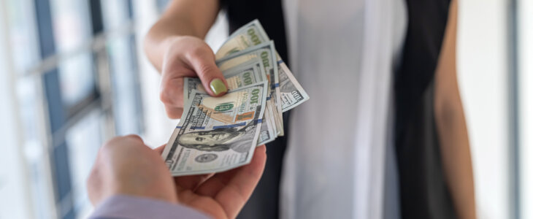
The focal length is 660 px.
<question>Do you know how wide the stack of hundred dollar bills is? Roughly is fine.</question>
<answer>96 millimetres</answer>
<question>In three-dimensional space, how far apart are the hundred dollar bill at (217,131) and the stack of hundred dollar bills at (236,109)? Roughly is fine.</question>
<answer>48 millimetres</answer>
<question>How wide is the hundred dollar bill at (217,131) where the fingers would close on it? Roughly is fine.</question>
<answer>73 millimetres</answer>
